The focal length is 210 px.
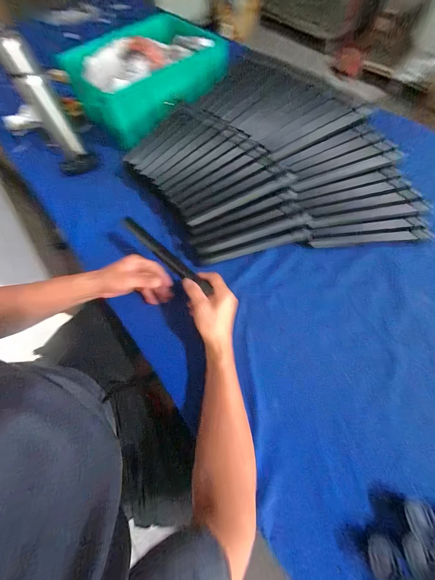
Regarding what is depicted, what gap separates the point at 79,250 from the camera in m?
0.84

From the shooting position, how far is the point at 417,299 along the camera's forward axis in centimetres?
41.6

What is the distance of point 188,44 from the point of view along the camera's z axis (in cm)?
63.2

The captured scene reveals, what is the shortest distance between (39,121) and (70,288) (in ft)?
2.29

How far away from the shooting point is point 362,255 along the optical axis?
0.46m

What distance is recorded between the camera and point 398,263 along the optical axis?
446mm

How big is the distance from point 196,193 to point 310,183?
10.32 inches

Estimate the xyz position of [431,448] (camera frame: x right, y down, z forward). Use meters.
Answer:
(0.327, 0.242, 0.325)

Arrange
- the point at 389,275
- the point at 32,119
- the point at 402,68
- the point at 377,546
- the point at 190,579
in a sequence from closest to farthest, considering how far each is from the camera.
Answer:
the point at 190,579
the point at 377,546
the point at 389,275
the point at 32,119
the point at 402,68

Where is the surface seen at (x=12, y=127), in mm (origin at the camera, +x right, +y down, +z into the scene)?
(-672, -532, 698)

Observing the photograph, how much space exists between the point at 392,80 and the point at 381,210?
2.26 m

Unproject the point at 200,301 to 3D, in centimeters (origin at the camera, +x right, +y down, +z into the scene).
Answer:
(-2.7, 1.9, 34.9)

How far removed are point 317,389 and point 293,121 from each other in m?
0.61

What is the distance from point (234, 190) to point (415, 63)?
7.593 feet

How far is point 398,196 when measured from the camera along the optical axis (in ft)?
1.51

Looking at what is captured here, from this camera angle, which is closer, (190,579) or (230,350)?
(190,579)

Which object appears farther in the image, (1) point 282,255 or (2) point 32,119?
(2) point 32,119

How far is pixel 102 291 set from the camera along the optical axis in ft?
1.28

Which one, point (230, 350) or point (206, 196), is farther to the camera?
point (206, 196)

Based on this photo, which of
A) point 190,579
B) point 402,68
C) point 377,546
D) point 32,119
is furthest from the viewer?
point 402,68

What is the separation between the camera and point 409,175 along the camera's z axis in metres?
0.47

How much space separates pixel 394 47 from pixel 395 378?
263.5 cm

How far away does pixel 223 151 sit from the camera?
1.683ft
